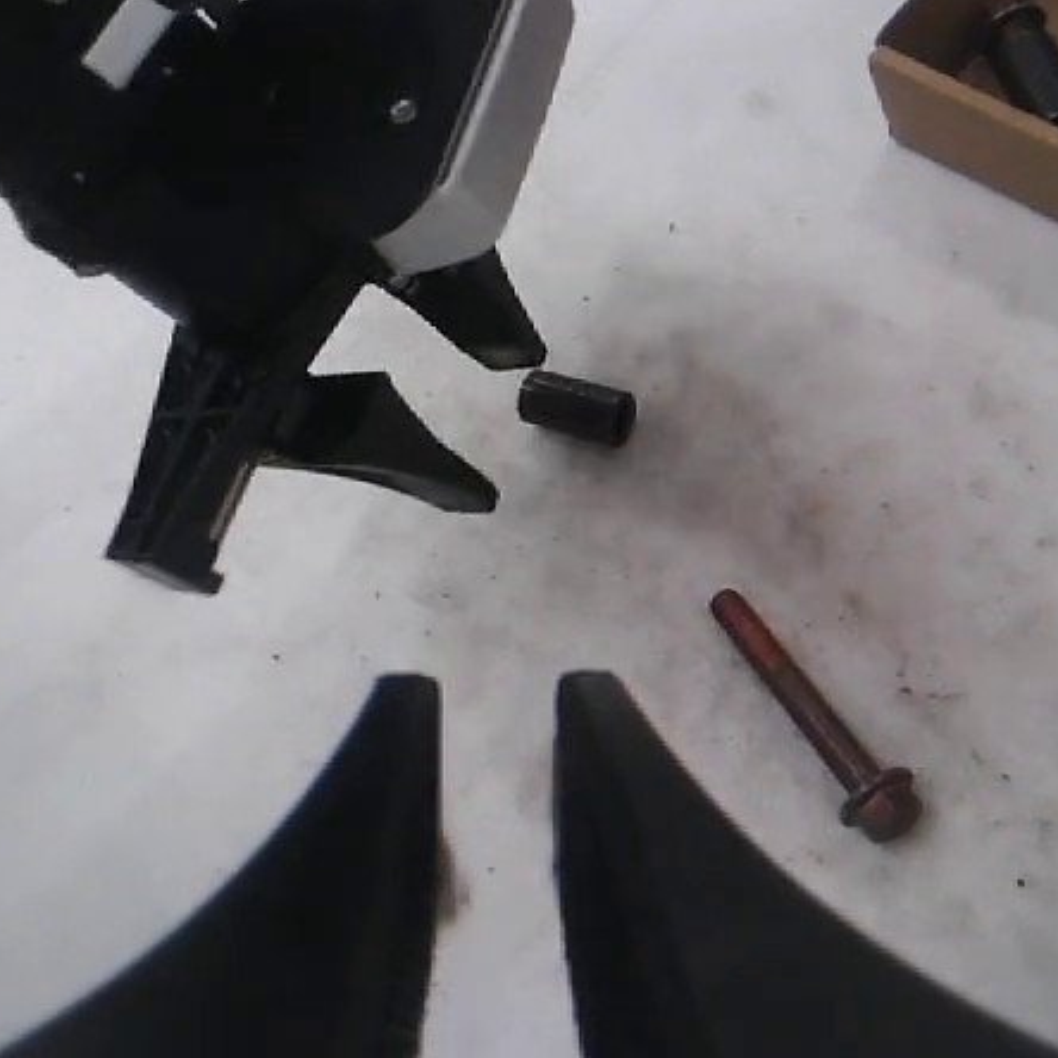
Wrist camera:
Does the sleeve have a width larger than 40 millimeters? Nope
How long would the sleeve be if I held it up to a ruler in millimeters? 37 millimeters
